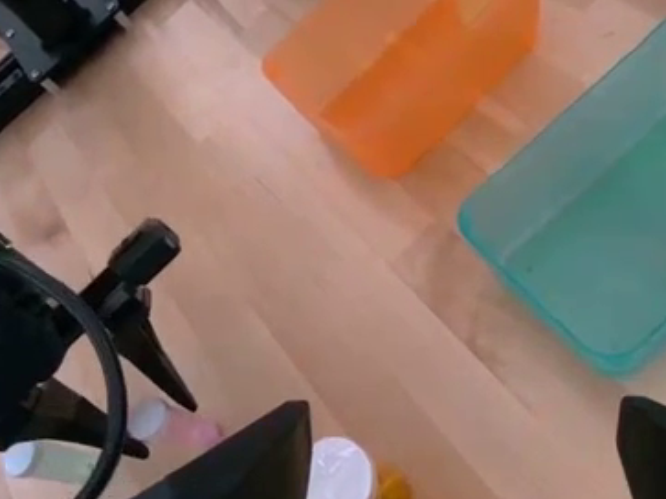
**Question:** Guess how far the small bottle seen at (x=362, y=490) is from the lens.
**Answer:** 29.4 cm

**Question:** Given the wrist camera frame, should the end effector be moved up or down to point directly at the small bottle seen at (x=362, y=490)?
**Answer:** down

